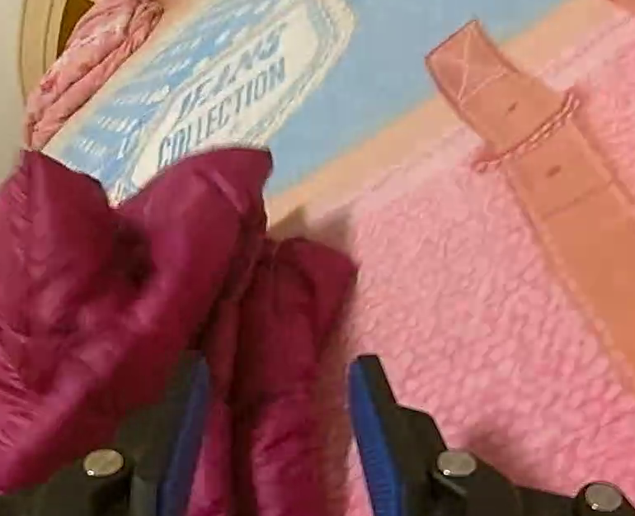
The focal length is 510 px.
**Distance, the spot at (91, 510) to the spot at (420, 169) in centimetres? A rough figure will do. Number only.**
23

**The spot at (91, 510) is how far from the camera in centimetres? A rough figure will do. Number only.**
6

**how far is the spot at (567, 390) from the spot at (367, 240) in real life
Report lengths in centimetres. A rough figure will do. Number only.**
13

